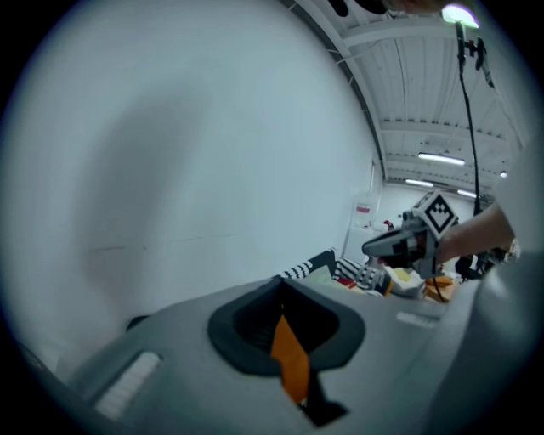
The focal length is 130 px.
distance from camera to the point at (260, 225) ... 71.8 cm.
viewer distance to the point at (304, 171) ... 89.4 cm.
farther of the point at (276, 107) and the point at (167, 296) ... The point at (276, 107).
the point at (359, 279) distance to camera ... 125.4 cm.
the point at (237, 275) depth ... 67.3 cm.
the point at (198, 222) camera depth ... 48.2 cm.
